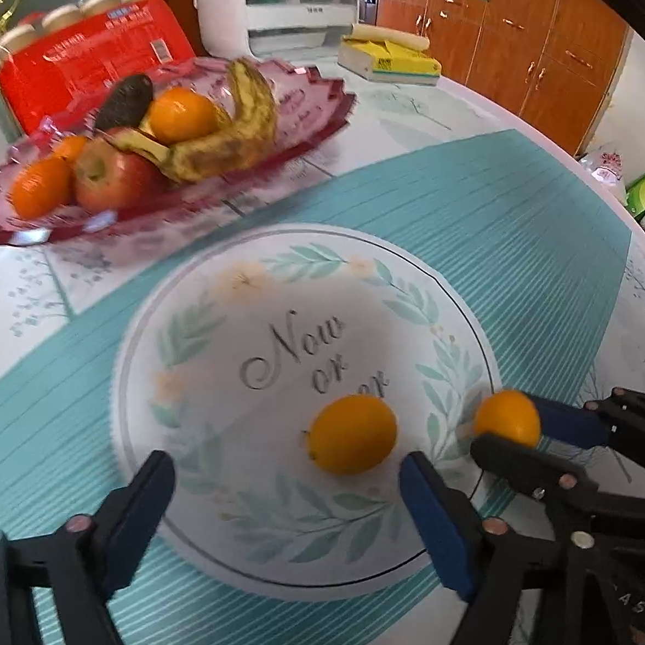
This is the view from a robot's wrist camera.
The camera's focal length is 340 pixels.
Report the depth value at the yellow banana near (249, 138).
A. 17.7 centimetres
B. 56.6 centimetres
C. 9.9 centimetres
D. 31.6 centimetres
A
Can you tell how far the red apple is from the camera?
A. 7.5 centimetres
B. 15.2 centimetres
B
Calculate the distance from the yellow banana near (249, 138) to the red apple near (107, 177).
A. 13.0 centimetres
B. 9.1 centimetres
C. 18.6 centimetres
B
